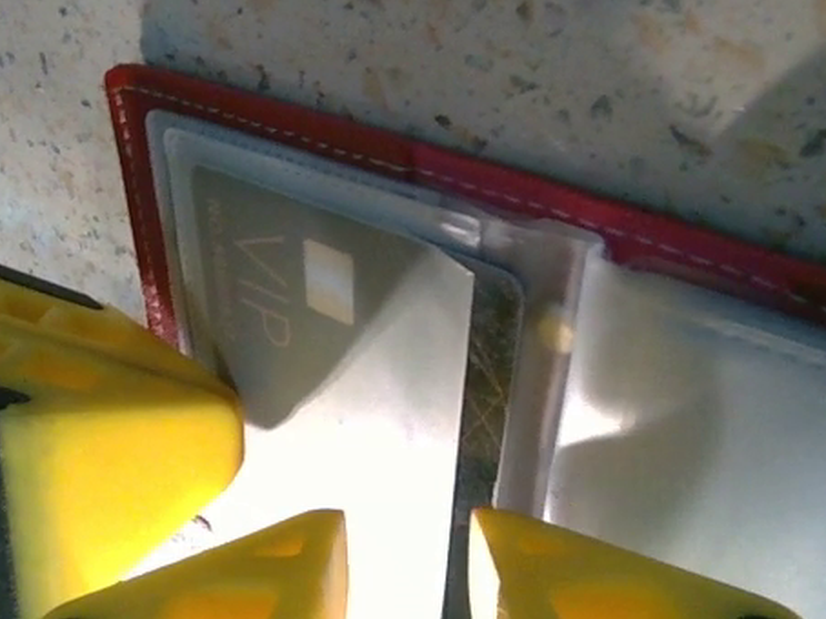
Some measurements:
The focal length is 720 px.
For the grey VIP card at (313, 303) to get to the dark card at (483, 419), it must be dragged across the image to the right.
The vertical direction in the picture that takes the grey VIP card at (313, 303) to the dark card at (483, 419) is down.
